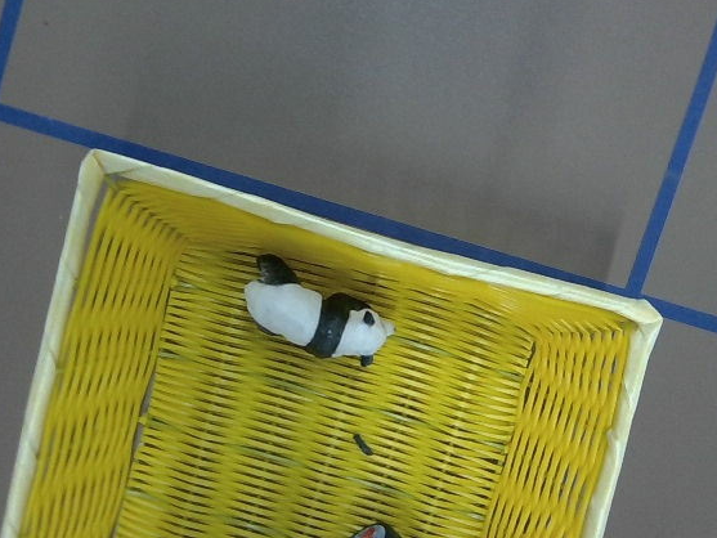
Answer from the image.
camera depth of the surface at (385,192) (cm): 35.5
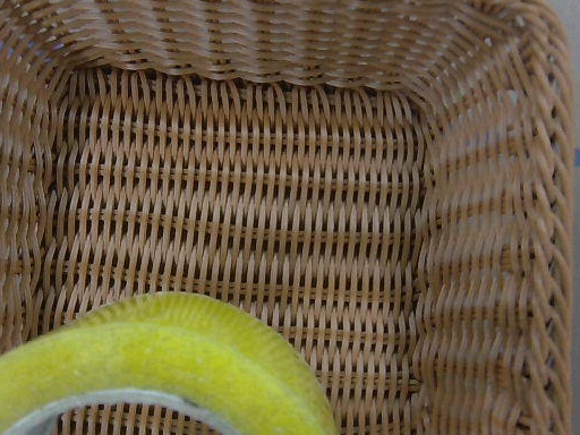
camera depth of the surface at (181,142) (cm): 24.3
